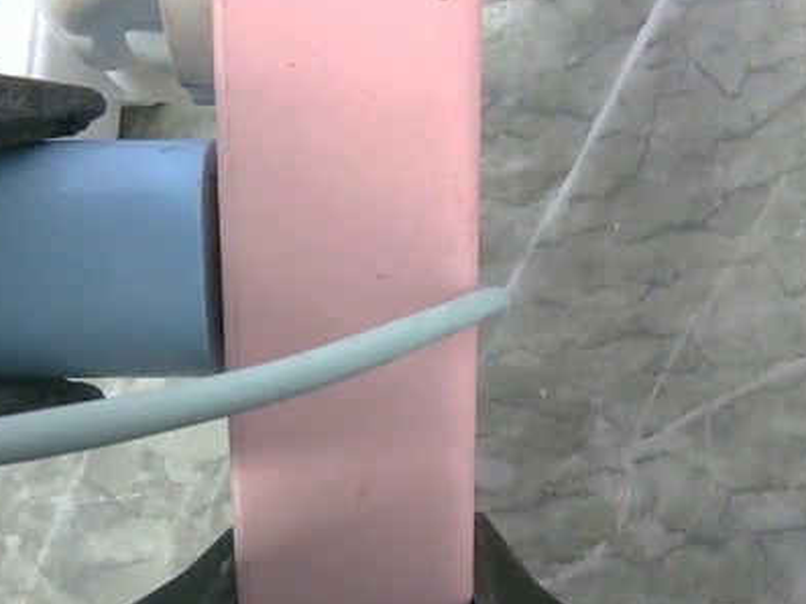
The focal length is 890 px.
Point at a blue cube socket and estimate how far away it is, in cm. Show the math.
Pixel: (17, 263)
Edge pixels: (16, 148), (21, 378)
Size in the image = sqrt((21 - 16)^2 + (378 - 148)^2) = 230 px
Actual size ≈ 2.4 cm
Distance = focal length * actual size / size in the image = 890 * 2.4 / 230 = 9.3 cm
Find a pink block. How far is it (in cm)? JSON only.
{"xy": [347, 7], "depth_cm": 8.7}
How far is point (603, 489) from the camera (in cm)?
16.8
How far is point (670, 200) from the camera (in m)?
0.16
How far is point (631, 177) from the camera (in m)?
0.17
